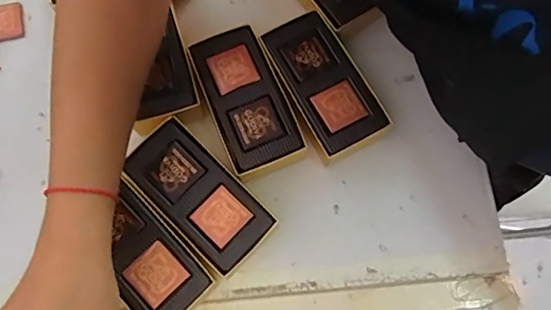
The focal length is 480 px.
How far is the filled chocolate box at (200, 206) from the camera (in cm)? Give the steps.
Edge pixels: (144, 140), (253, 249)
True size ≈ 11.5 cm
Size in pixels = √((253 - 144)² + (249 - 140)²) = 154 px
Depth = focal length · true size / size in pixels = 480 · 11.5 / 154 = 35.8 cm
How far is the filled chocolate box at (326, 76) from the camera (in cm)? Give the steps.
Edge pixels: (290, 20), (360, 147)
True size ≈ 11.4 cm
Size in pixels = √((360 - 290)² + (147 - 20)²) = 145 px
Depth = focal length · true size / size in pixels = 480 · 11.4 / 145 = 37.7 cm
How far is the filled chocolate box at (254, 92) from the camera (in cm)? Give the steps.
Edge pixels: (223, 32), (278, 164)
True size ≈ 11.2 cm
Size in pixels = √((278 - 223)² + (164 - 32)²) = 143 px
Depth = focal length · true size / size in pixels = 480 · 11.2 / 143 = 37.6 cm
